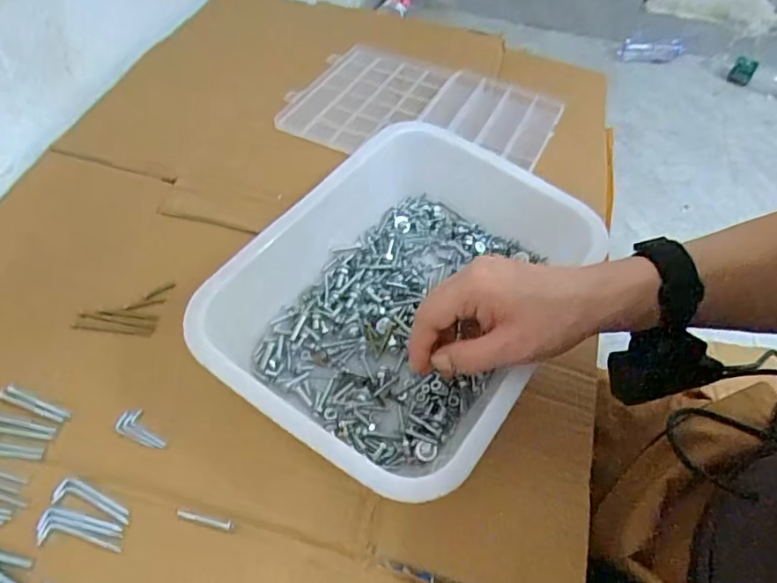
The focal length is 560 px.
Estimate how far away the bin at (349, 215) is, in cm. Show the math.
Opposite edges: (487, 150), (295, 438)
True size ≈ 26.8 cm
Apparent size = √((487 − 295)² + (438 − 150)²) = 346 px
Distance from the camera = focal length × true size ÷ apparent size = 560 × 26.8 ÷ 346 = 43.4 cm
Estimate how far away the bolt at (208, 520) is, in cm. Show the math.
Opposite edges: (176, 514), (233, 527)
True size ≈ 3.8 cm
Apparent size = √((233 − 176)² + (527 − 514)²) = 58 px
Distance from the camera = focal length × true size ÷ apparent size = 560 × 3.8 ÷ 58 = 36.7 cm
